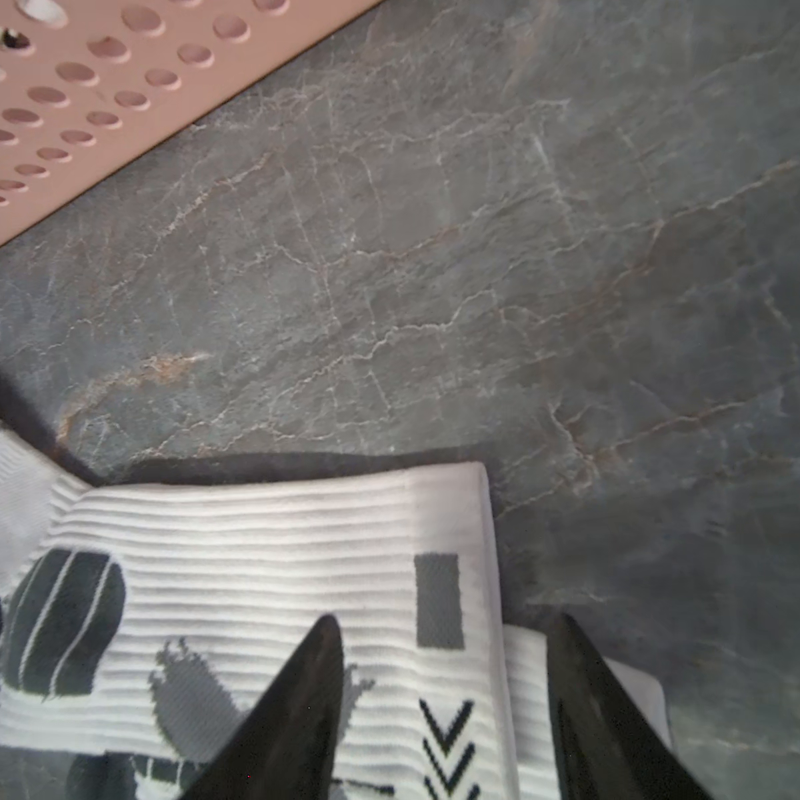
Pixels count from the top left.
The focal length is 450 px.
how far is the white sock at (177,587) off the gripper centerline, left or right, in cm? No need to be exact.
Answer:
Left by 9 cm
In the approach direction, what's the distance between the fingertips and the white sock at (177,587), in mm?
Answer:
Roughly 44 mm
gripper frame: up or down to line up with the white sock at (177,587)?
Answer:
Down
